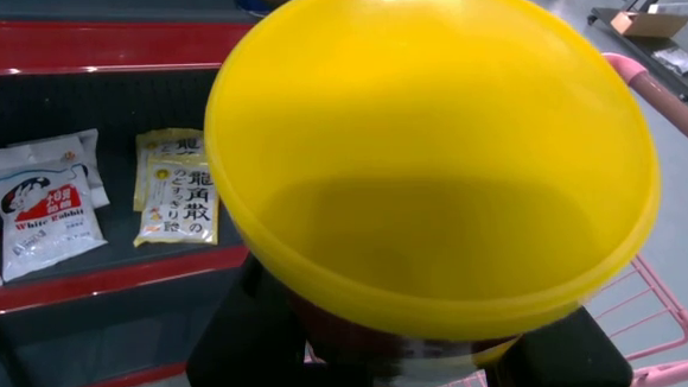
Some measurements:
the point at [91, 239] vs the point at [11, 350] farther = the point at [11, 350]
Distance (the point at [11, 350], the point at [229, 235]) = 63 centimeters
the point at [71, 102] compared to the point at [51, 63], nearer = the point at [51, 63]
